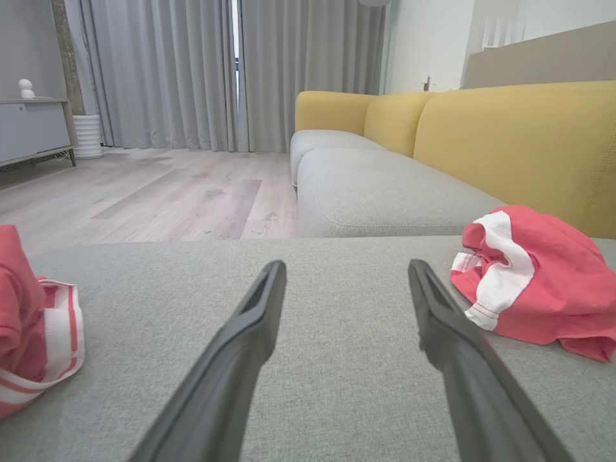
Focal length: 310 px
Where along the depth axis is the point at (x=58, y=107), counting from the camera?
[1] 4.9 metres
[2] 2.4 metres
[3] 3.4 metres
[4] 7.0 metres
2
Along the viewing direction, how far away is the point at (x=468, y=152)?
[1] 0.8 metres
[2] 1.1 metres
2
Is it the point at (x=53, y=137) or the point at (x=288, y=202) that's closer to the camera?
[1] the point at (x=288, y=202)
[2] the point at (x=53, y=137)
1
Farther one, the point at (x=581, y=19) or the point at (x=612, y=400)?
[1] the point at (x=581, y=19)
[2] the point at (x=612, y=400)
1
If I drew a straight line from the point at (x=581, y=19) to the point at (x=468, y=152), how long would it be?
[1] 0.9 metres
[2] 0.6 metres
1
